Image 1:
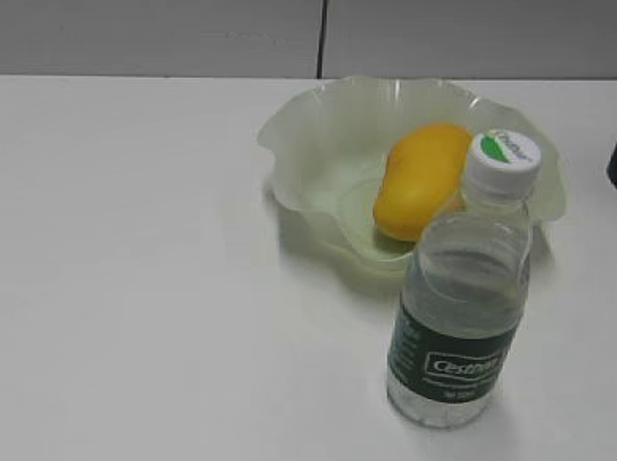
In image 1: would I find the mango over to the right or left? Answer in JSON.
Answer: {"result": "right"}
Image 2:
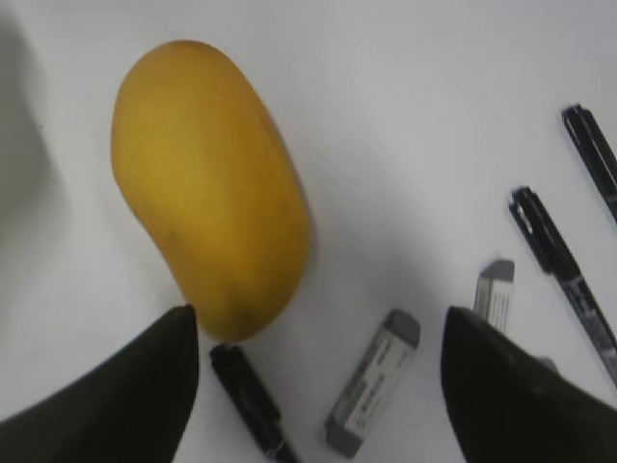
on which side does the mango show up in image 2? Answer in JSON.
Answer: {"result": "left"}
